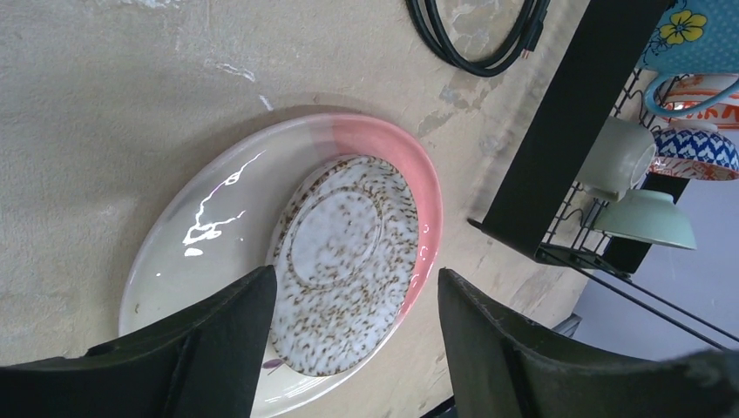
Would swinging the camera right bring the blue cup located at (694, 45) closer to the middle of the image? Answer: yes
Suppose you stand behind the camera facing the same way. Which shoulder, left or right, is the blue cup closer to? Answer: right
